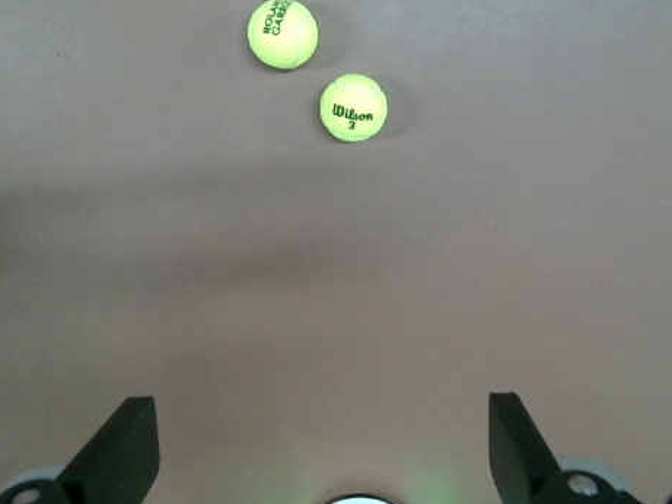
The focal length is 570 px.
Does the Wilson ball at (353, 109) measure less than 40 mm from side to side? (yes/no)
No

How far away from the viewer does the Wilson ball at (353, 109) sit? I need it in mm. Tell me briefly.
It's about 548 mm away.

